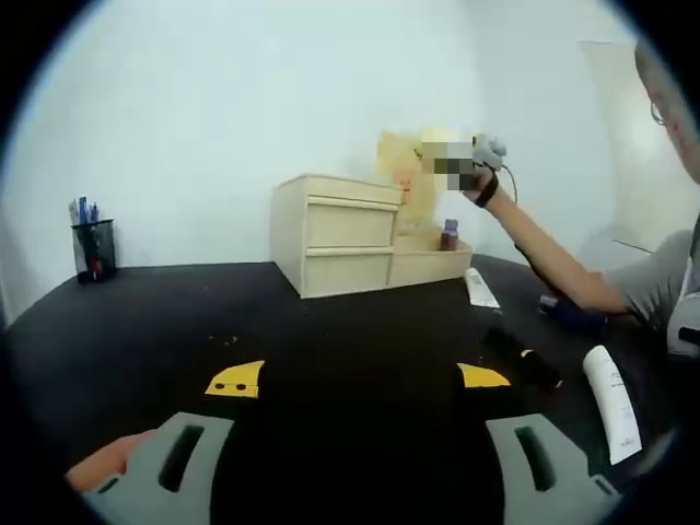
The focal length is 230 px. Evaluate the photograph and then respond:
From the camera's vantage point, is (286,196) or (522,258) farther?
(522,258)

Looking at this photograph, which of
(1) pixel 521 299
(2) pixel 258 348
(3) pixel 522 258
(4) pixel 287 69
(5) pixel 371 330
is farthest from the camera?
(3) pixel 522 258

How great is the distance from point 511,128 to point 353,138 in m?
0.632

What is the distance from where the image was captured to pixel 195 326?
17.1 cm

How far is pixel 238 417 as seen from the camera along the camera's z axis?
6.2 centimetres

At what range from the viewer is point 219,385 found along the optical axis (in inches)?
3.16

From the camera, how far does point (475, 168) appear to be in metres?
0.360

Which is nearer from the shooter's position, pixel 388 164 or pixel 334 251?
pixel 334 251

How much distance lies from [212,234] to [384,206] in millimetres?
319

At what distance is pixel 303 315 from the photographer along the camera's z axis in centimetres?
22.7

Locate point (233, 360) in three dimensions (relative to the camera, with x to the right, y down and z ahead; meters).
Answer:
(-0.087, 0.070, 0.139)

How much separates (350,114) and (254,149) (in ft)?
0.756

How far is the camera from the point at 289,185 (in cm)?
30.8

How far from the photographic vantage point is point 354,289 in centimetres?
30.8

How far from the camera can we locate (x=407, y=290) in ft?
1.086

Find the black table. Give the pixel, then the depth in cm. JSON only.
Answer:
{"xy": [164, 328], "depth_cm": 15.3}

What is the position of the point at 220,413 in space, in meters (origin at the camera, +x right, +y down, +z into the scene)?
(-0.050, 0.056, 0.061)

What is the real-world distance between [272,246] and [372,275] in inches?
8.35
